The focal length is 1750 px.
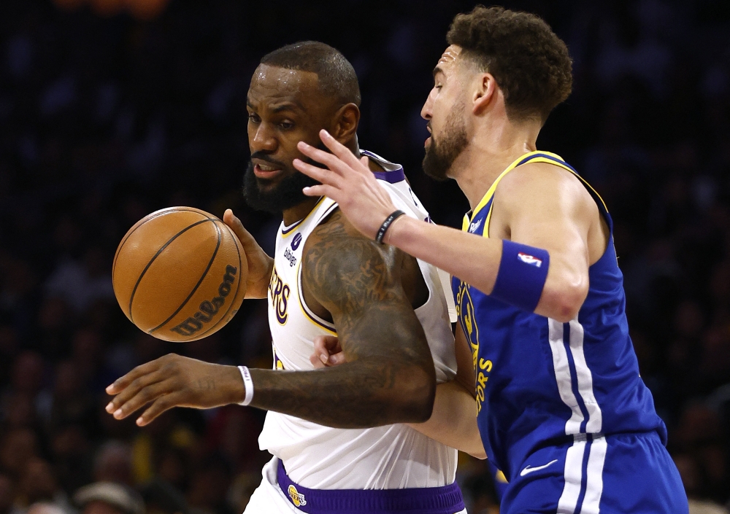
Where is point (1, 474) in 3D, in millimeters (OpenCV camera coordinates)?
(-2638, 1580, 12695)

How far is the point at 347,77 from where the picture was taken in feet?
20.5

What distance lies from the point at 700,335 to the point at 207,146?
6.71 meters

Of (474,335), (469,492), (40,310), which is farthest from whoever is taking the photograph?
(40,310)

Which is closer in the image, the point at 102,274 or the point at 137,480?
the point at 137,480

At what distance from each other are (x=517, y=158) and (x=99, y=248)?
10.9 m

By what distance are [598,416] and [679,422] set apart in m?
6.16

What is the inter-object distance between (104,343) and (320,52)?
9.04 metres

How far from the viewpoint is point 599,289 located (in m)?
5.14

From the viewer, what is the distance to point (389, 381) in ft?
16.1

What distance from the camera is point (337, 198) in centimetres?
501

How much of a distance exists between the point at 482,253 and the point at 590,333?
0.61m

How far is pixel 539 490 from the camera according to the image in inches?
195

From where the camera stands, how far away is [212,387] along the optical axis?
455cm

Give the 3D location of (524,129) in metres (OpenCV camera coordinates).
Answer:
(0.53, -0.43, 5.83)

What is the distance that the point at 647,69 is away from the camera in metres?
14.9

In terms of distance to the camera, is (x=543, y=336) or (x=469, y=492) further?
(x=469, y=492)

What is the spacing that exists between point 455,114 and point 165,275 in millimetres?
1146

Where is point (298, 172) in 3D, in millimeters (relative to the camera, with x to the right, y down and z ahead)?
(-231, -296, 6102)

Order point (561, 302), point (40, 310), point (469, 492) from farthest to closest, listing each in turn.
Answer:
point (40, 310), point (469, 492), point (561, 302)

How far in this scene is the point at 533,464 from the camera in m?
5.05

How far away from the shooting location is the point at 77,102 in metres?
18.9
